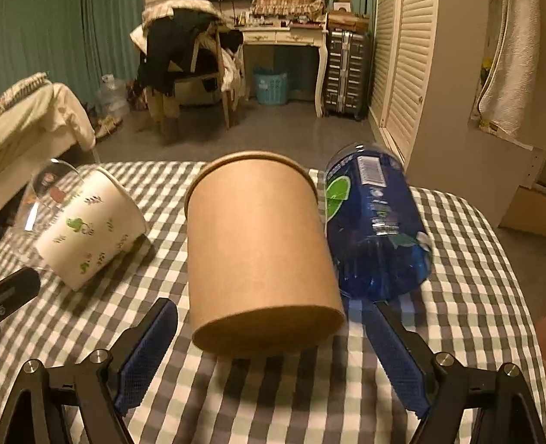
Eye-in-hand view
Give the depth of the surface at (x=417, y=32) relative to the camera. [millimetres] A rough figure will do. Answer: around 851 millimetres
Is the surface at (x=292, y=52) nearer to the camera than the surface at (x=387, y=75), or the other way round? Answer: the surface at (x=387, y=75)
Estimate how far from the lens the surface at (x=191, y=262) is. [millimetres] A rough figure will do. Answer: around 122 millimetres
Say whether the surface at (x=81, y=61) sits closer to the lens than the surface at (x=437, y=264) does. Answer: nope
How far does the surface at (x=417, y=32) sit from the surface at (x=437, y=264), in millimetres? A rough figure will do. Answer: around 1232 millimetres
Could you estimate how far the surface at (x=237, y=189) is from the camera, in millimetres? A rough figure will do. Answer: around 127 millimetres
